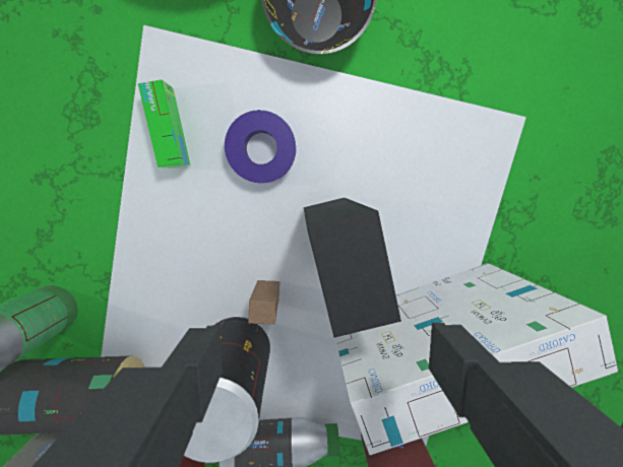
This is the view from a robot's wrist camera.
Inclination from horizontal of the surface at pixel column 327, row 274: 0 deg
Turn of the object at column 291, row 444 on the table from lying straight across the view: 2 deg
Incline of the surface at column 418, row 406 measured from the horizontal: 0 deg
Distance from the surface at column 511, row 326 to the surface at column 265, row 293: 0.20 m
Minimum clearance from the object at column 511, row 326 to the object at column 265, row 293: 0.06 m
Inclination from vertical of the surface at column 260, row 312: 90 deg
